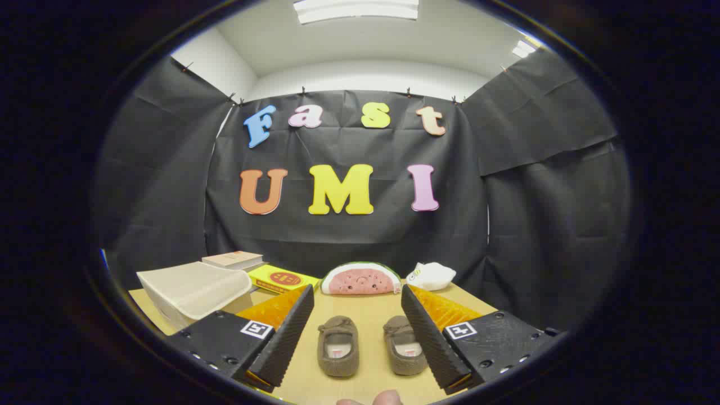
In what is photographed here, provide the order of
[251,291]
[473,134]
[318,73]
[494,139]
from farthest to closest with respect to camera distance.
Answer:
[318,73] > [473,134] > [494,139] > [251,291]

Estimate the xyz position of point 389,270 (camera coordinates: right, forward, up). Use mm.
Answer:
(91, 636, -282)

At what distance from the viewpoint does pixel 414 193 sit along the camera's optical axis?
0.99 meters

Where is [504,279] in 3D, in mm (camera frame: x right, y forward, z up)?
(779, 691, -474)

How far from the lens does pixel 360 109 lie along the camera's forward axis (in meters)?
1.05

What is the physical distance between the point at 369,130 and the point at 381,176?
0.35m

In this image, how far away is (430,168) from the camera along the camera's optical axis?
3.304 feet

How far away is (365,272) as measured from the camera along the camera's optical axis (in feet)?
2.04

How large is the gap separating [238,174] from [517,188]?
1.68 meters

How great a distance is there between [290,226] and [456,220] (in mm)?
944

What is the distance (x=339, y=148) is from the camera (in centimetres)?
100.8

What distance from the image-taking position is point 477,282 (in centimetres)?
85.4

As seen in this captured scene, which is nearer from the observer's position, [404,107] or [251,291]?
[251,291]

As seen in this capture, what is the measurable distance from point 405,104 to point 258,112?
44.11 inches

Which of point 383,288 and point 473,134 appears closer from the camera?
point 383,288

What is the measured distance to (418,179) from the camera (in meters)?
1.00

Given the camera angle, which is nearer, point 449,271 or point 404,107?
point 449,271

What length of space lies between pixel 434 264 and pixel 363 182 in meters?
0.61

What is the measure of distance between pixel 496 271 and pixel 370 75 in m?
1.90

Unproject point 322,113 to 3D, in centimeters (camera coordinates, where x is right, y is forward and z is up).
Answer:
(-28.9, 104.1, 70.0)

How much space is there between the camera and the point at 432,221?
98.0 cm

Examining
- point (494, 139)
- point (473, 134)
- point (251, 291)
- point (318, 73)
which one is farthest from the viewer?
point (318, 73)

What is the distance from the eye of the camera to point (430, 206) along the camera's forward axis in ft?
3.21
